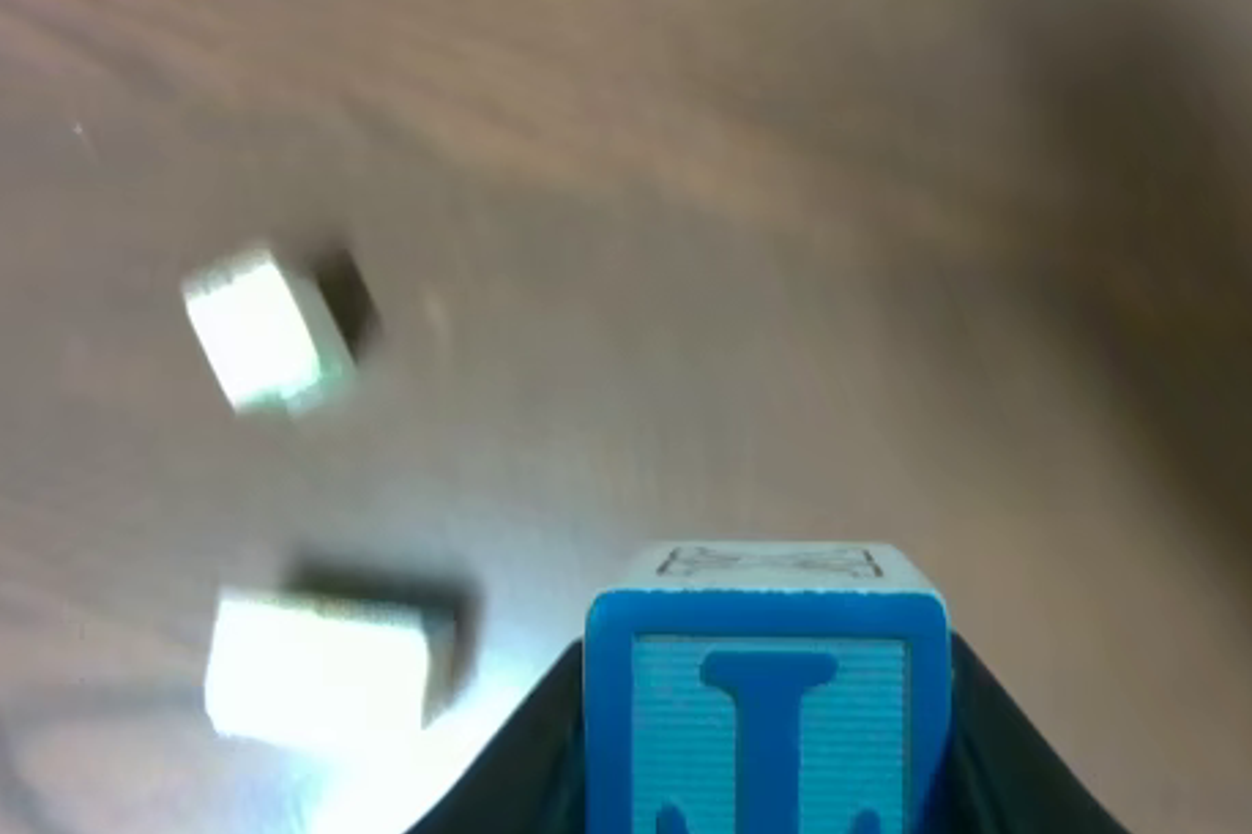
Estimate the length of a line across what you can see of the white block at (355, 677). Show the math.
Real span ≈ 6.3 cm
Edge pixels: (210, 665), (436, 684)
Apparent span = √((436 − 210)² + (684 − 665)²) = 227 px
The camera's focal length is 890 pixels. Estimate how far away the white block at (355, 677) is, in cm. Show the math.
Distance = focal length × real span / apparent span = 890 × 6.3 / 227 = 24.7 cm
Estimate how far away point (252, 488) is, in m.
0.288
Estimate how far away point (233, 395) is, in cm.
26.3
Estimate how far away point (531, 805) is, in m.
0.065
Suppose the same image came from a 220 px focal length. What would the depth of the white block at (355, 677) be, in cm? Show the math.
Distance = focal length × real span / apparent span = 220 × 6.3 / 227 = 6.1 cm
